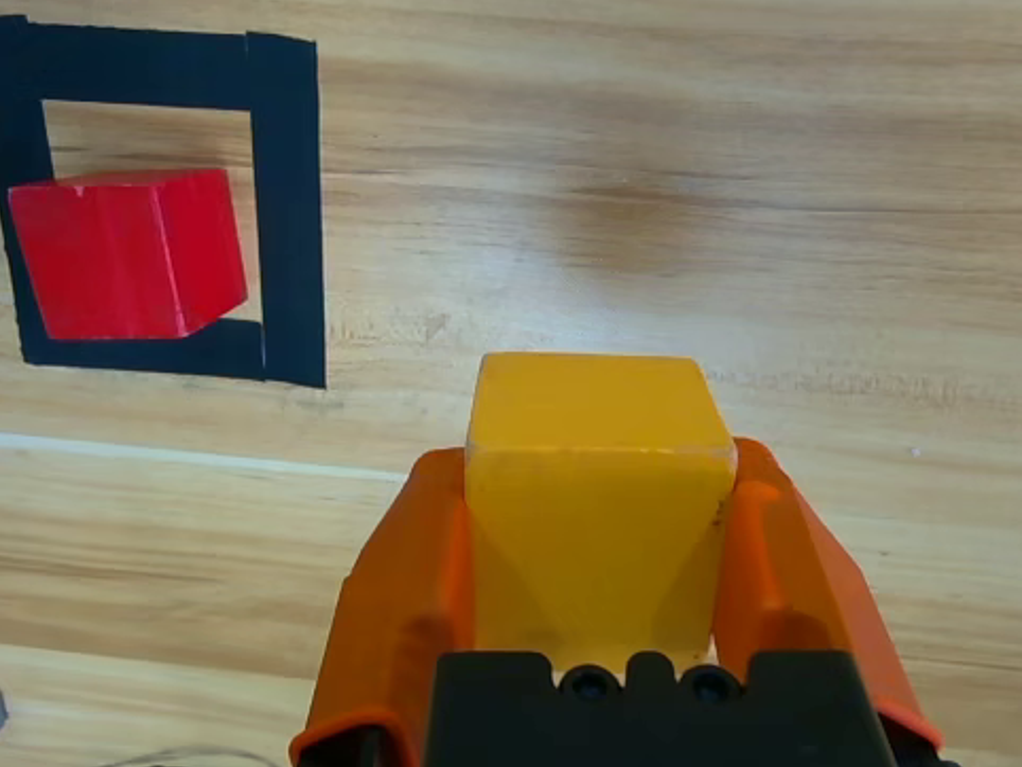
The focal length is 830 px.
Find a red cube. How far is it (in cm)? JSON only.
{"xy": [124, 251], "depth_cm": 21.0}
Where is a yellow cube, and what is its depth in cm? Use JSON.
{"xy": [582, 503], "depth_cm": 12.5}
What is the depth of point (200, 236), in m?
0.223
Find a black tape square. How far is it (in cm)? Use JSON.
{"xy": [291, 195], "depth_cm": 24.3}
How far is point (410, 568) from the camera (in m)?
0.110
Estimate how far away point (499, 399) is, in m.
0.133
